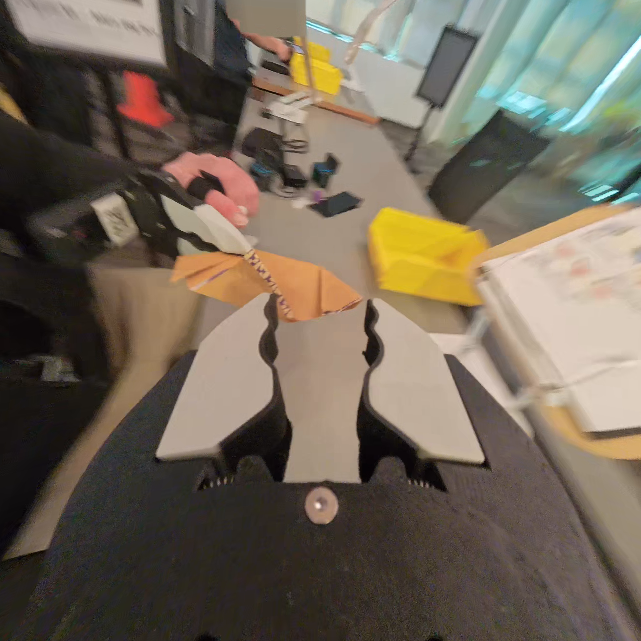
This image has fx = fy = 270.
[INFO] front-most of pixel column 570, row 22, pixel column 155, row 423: pixel column 155, row 423
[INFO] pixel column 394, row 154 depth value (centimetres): 139.6
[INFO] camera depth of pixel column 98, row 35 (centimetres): 44.3
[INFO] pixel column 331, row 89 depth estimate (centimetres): 168.1
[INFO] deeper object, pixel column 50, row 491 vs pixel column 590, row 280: pixel column 590, row 280
